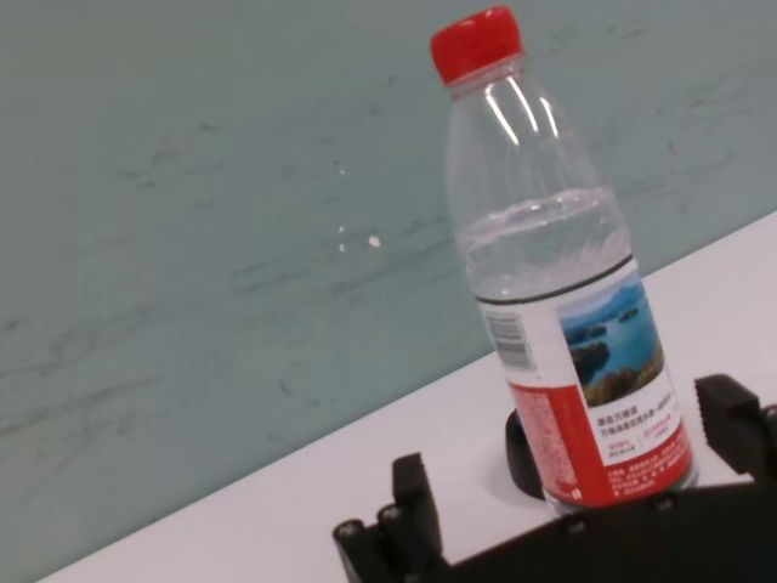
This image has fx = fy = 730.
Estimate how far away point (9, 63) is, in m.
0.453
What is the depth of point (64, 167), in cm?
47.2
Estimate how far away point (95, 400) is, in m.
0.492
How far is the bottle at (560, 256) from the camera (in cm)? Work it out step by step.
True span ~ 6.2 cm
Edges: (470, 285), (629, 235)
Apparent span = sqrt((629 - 470)**2 + (285 - 235)**2) = 167 px
Distance from the camera = focal length * true span / apparent span = 730 * 6.2 / 167 = 27.1 cm
